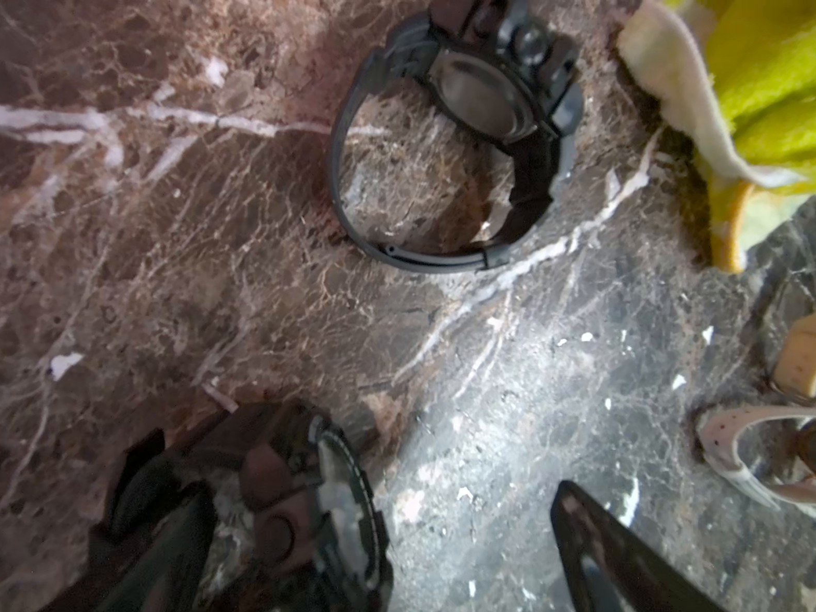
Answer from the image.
1. Which way should the end effector shift to line up with the black wristwatch at <483, 55>, left or right?
right
2. Report the distance the black wristwatch at <483, 55> lies ahead of the fingertips along the gripper's heading. (Unit: centimeters) A rough figure will do. Number only.
5
